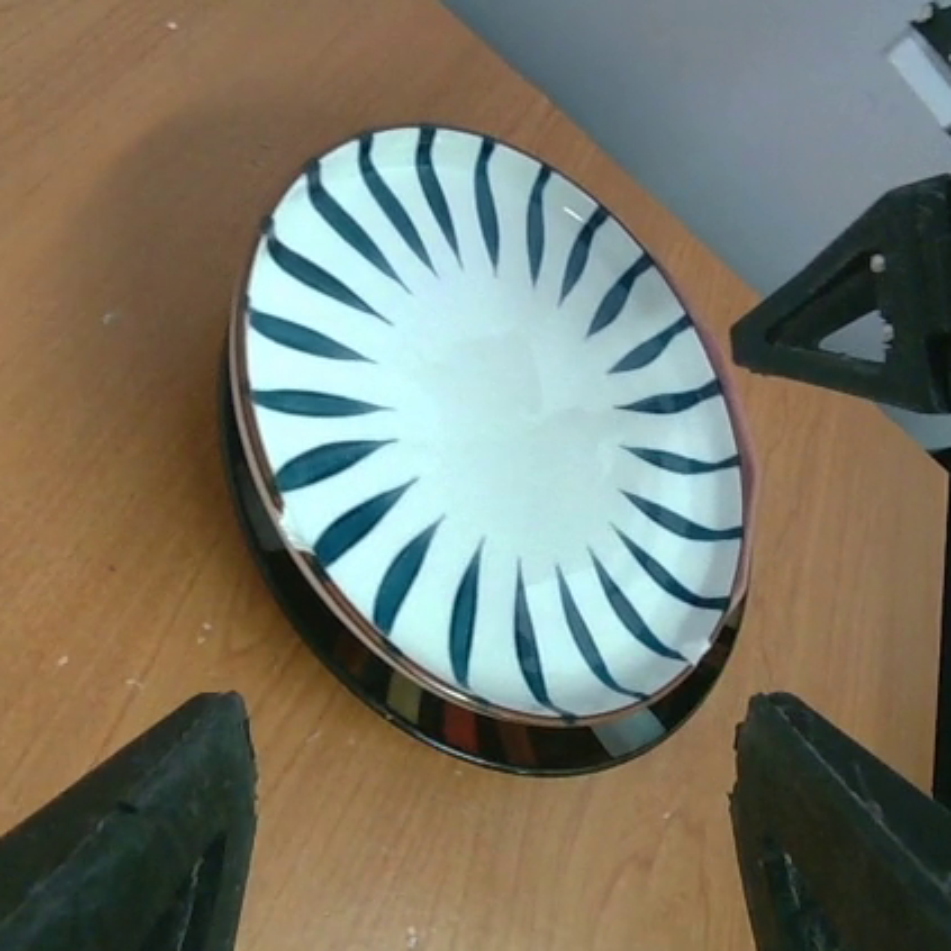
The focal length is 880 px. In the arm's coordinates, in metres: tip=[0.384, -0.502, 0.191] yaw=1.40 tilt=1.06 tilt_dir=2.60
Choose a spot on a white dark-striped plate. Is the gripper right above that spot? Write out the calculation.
White dark-striped plate: pixel (482, 405)
Going straight down, the gripper lands at: (122, 846)
Gap right in the picture ~ 0.083 m
Gap up in the picture ~ 0.138 m
Picture right, in the arm's axes = (cos(yaw), sin(yaw)) = (cos(1.40), sin(1.40)) = (0.170, 0.985)
Picture up, in the arm's axes = (-sin(yaw), cos(yaw)) = (-0.985, 0.170)
Move = gap right * picture right + gap up * picture up = 0.083 * (0.170, 0.985) + 0.138 * (-0.985, 0.170) = (-0.122, 0.105) m
New position = tip + move = (0.384, -0.502) + (-0.122, 0.105) = (0.262, -0.397) m
Length of the move = sqrt((-0.122)**2 + 0.105**2) = 0.161 m
Lined up (within 0.02 m)? 0.161 >= 0.02, so no
